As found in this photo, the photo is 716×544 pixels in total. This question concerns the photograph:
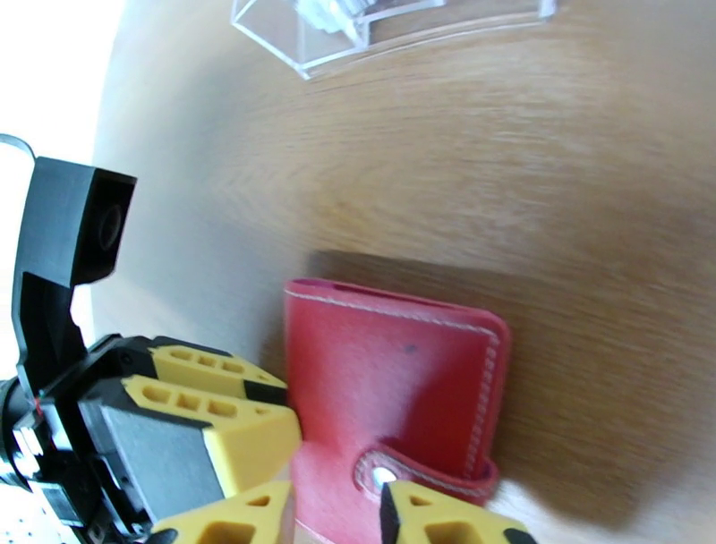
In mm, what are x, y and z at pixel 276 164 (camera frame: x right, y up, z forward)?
(-31, 53, 146)

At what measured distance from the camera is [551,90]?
7.5 cm

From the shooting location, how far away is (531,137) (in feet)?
0.27

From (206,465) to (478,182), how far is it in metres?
0.11

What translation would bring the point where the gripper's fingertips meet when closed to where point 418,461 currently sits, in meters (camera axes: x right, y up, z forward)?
(0.016, 0.002, 0.008)

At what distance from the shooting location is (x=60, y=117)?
0.38 m

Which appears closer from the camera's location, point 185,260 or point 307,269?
point 307,269

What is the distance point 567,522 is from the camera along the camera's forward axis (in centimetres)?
8.3

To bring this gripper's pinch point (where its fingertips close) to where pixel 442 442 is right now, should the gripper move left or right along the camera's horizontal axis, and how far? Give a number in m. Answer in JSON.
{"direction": "right", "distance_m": 0.022}

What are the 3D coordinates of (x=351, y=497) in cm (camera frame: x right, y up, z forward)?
(-0.1, -7.0, 11.8)

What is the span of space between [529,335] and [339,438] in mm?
68

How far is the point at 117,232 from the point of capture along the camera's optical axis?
0.13 metres

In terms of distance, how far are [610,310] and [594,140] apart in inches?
1.64

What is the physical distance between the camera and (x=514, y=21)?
76 mm

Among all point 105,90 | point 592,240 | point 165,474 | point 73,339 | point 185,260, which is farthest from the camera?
point 105,90

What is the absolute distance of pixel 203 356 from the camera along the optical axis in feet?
0.48

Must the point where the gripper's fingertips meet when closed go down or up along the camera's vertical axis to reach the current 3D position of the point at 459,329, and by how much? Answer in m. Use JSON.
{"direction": "up", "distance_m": 0.041}

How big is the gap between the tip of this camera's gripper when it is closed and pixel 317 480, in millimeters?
45

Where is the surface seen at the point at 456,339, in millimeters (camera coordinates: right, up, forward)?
(25, -11, 90)

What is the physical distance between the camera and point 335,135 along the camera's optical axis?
0.12 meters

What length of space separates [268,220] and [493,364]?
0.354 ft

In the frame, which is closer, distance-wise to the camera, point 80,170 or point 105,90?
point 80,170

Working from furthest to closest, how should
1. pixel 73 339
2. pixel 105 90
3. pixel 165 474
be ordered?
1. pixel 105 90
2. pixel 73 339
3. pixel 165 474

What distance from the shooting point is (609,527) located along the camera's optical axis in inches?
2.88

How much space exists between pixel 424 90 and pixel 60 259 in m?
0.13

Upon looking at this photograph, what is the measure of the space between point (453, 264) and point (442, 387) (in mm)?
34

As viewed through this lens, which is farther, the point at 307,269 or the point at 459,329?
the point at 307,269
